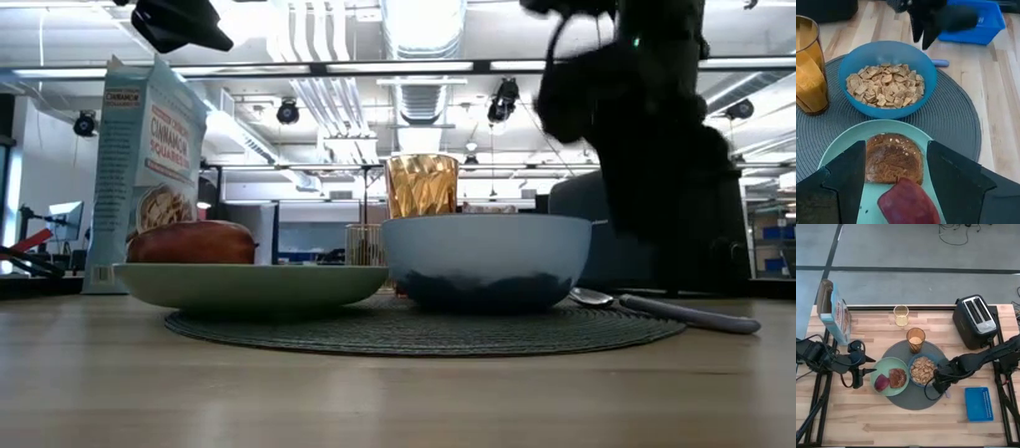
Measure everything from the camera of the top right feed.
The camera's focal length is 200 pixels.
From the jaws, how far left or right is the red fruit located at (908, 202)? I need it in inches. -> right by 1.0 inches
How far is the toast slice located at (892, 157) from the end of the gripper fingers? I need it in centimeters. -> 21.1 centimeters
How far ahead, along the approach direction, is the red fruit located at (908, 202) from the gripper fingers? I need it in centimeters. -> 9.5 centimeters
